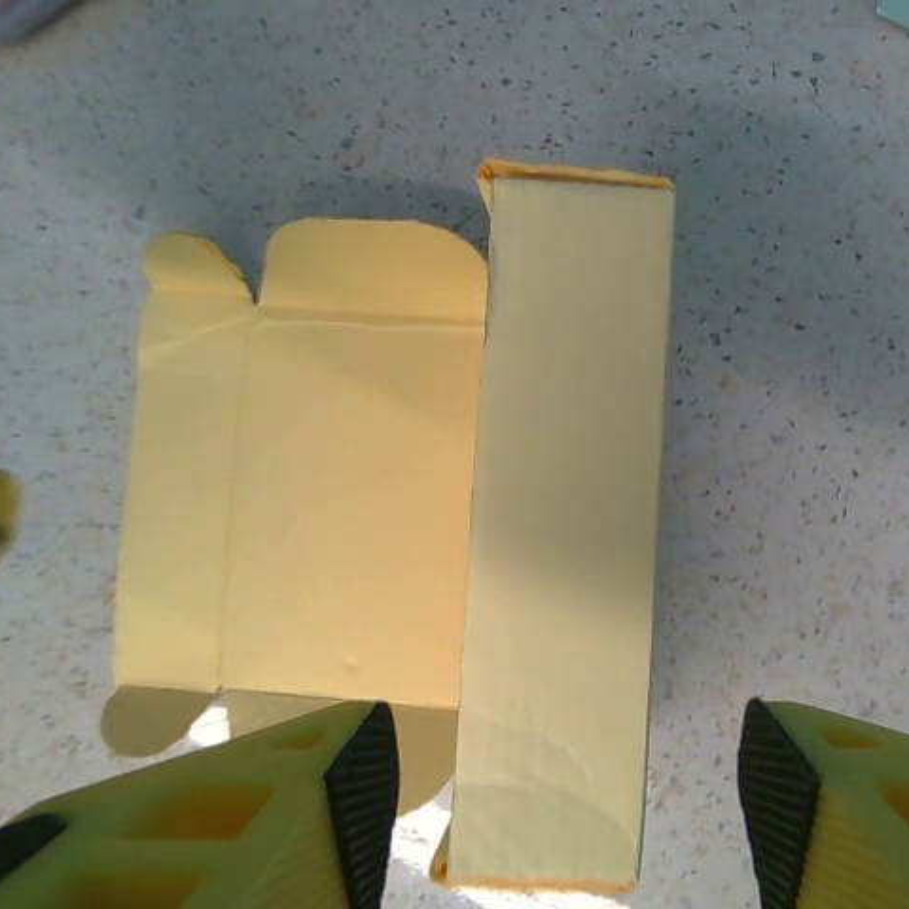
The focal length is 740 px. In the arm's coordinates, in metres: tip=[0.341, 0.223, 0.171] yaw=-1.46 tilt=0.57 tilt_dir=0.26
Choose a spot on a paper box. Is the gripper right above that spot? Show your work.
Paper box: at (313, 559)
Spot straight below the gripper: (594, 660)
Gap right in the image ~ -0.106 m
Gap up in the image ~ 0.018 m
Image right, in the arm's axes = (cos(yaw), sin(yaw)) = (cos(-1.46), sin(-1.46)) = (0.111, -0.994)
Image up, in the arm's axes = (-sin(yaw), cos(yaw)) = (0.994, 0.111)
Move = gap right * image right + gap up * image up = -0.106 * (0.111, -0.994) + 0.018 * (0.994, 0.111) = (0.006, 0.107) m
New position = tip + move = (0.341, 0.223) + (0.006, 0.107) = (0.347, 0.330) m
Length of the move = sqrt(0.006**2 + 0.107**2) = 0.107 m
Lined up (within 0.02 m)? 0.107 >= 0.02, so no
